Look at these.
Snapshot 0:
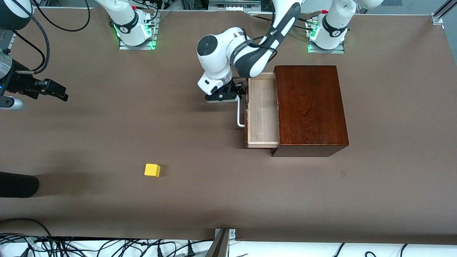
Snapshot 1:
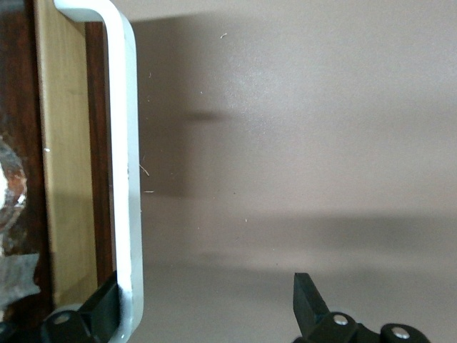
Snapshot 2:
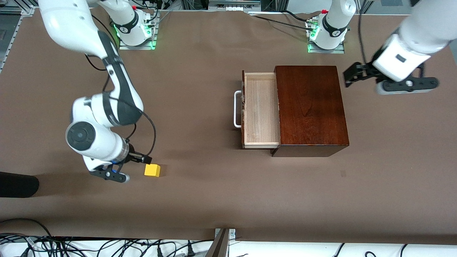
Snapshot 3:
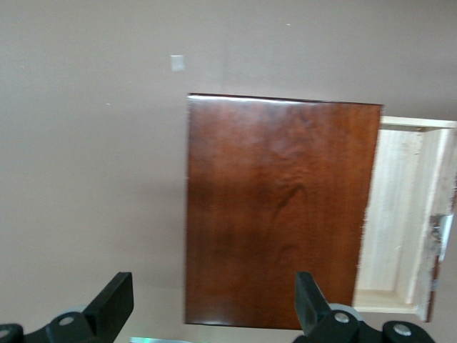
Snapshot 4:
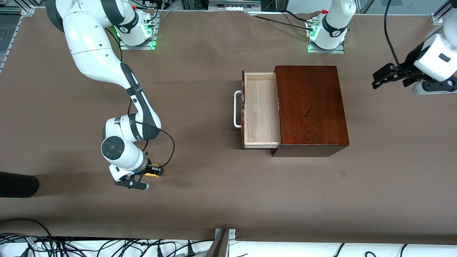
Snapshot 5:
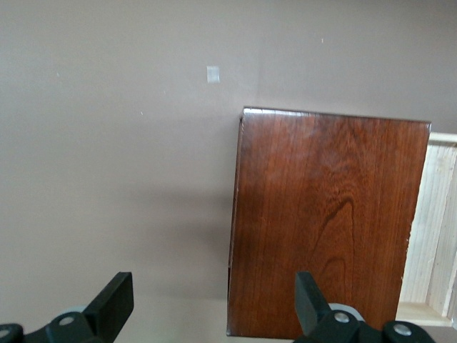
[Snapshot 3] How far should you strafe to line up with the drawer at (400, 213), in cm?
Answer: right 30.7 cm
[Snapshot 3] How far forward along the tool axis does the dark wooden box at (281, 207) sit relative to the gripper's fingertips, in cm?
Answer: 22.3 cm
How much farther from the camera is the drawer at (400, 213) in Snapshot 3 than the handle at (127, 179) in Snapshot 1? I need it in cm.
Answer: 35.7 cm
